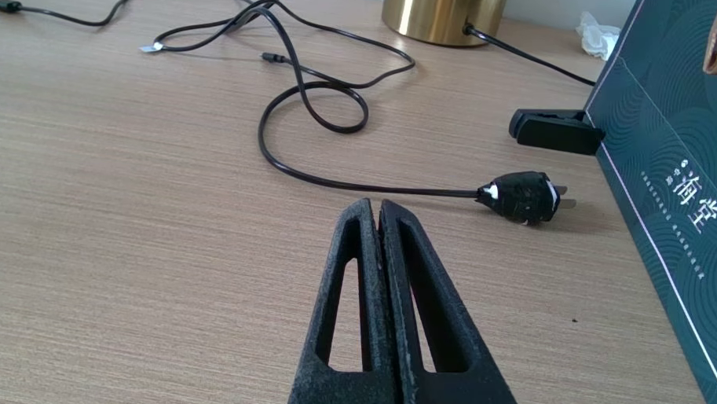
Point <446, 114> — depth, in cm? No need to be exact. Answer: It's roughly 42 cm from the lens.
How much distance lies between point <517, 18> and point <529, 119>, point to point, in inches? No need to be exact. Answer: Roughly 12 in.
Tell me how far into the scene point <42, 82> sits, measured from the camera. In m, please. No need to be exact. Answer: 0.37 m.
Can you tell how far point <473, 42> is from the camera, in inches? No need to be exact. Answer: I'd estimate 21 in.
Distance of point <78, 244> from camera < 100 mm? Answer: No.
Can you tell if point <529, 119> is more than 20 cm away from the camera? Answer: Yes.
